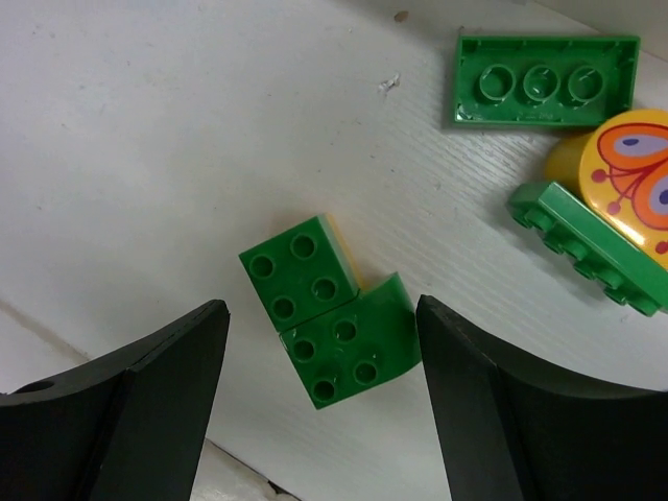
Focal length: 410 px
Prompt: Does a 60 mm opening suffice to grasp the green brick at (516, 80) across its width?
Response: Yep

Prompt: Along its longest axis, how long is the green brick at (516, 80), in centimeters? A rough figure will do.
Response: 6 cm

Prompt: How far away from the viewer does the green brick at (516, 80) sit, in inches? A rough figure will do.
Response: 6 in

